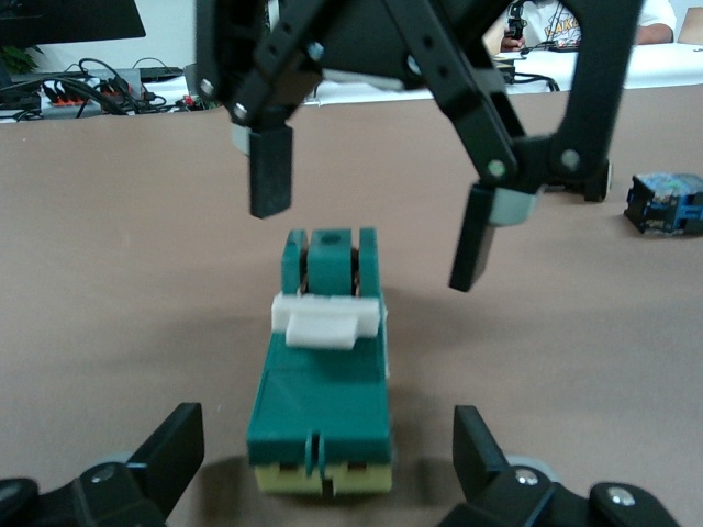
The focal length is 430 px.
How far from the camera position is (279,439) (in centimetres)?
12.4

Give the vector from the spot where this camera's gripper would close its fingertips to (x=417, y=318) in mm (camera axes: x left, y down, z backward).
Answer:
(-42, -37, -49)

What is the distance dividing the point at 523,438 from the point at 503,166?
9.6 centimetres

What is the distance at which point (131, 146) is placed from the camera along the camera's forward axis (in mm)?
514

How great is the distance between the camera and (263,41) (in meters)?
0.151

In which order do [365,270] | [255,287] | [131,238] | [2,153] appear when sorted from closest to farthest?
[365,270], [255,287], [131,238], [2,153]

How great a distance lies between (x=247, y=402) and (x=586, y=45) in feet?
0.542

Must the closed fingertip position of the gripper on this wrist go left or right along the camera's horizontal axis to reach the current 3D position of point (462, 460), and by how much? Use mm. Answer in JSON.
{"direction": "right", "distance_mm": 45}

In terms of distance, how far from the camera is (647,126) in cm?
49.1

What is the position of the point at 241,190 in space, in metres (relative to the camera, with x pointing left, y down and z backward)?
(0.100, -0.068, -0.372)

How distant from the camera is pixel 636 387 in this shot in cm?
17.0

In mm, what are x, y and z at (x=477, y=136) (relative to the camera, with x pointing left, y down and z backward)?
(-37, -40, -130)

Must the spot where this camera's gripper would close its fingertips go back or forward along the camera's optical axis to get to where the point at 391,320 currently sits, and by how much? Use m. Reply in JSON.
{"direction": "forward", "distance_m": 0.049}

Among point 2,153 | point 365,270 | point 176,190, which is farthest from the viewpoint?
point 2,153

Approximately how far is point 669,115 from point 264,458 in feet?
2.077

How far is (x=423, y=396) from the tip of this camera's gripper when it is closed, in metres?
0.040

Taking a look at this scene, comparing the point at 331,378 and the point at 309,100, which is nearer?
the point at 331,378

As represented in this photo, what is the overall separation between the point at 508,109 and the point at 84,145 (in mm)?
559

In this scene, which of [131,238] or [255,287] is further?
[131,238]

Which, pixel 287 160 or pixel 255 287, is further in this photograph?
pixel 255 287

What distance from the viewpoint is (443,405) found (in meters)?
0.167

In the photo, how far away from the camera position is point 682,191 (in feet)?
0.861

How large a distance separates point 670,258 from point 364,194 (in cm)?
21.4

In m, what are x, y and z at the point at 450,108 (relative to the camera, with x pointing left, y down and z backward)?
(-0.029, -0.048, -0.128)

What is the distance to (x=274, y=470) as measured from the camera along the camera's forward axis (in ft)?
0.430

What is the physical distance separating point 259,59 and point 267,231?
0.530ft

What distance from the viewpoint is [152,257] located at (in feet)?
0.913
